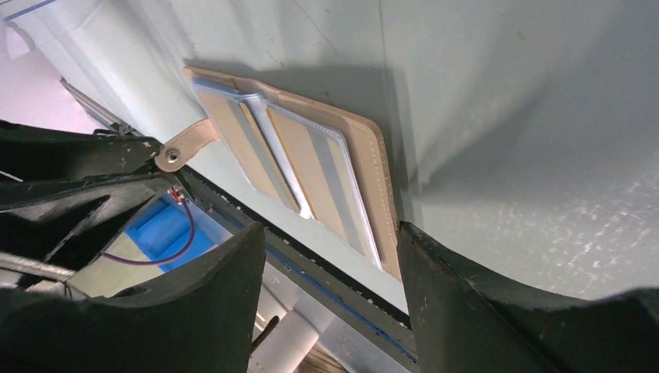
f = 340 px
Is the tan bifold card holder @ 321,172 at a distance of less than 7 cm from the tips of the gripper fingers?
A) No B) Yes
B
